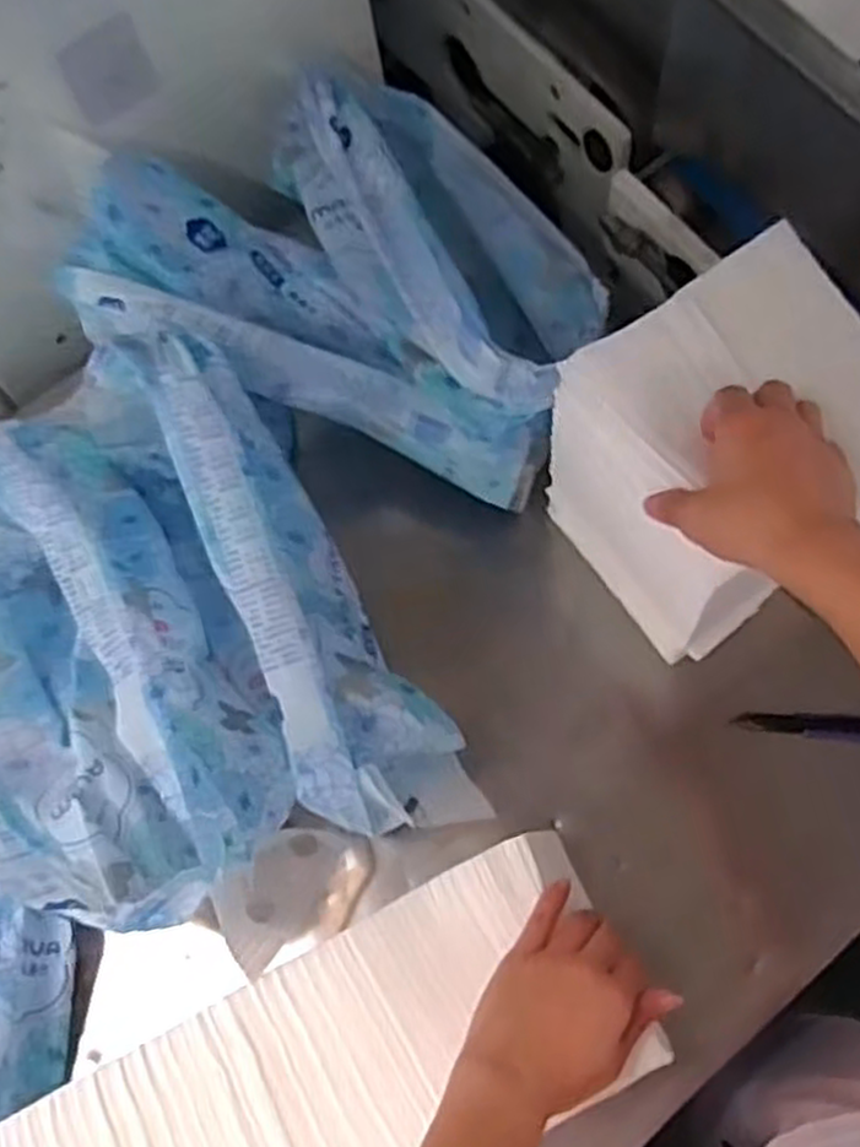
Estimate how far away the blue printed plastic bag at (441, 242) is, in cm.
62.2
